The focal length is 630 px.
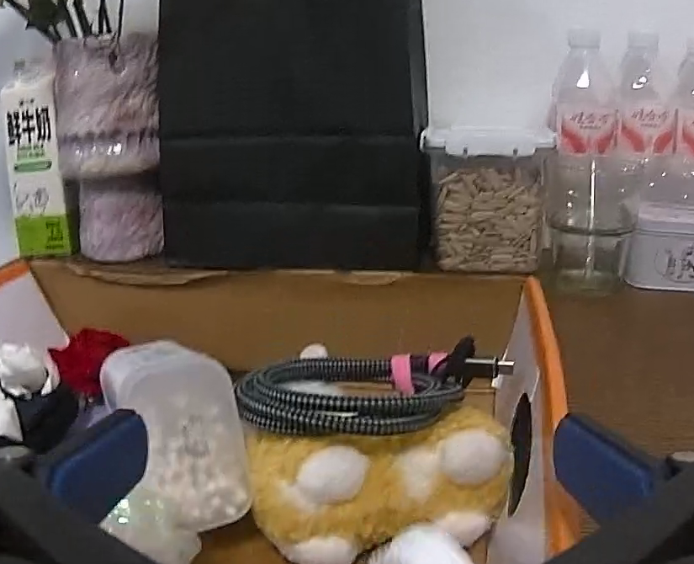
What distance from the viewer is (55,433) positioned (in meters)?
0.288

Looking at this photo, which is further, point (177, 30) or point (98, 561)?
point (177, 30)

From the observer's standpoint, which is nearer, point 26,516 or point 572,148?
point 26,516

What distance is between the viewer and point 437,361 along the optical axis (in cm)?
26.9

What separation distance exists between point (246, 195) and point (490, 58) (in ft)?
0.939

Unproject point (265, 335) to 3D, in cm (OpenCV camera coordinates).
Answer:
(-4.9, 3.2, 37.1)

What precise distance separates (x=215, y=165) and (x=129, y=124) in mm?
109

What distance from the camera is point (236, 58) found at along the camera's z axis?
21.99 inches

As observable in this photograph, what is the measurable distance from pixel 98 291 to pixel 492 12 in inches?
18.41

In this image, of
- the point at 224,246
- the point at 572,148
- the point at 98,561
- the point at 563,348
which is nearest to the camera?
the point at 98,561

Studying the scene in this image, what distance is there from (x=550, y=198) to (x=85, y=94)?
0.468m

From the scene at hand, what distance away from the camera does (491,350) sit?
34.3 cm

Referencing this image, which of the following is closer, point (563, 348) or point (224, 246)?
point (563, 348)

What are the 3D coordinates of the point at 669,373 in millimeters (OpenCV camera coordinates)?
(207, 60, 362)

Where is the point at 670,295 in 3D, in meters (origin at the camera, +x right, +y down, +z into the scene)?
(0.280, 0.013, 0.491)

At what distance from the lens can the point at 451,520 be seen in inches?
8.57

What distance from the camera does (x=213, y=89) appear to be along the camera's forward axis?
57.2 cm

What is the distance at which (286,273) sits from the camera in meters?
0.357

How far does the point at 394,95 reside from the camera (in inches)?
20.77

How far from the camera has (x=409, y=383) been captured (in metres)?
0.267

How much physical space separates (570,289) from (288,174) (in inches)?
10.86

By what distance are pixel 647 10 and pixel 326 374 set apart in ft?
1.738

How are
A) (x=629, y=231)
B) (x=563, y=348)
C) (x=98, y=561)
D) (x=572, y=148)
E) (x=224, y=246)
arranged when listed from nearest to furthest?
(x=98, y=561) → (x=563, y=348) → (x=629, y=231) → (x=572, y=148) → (x=224, y=246)
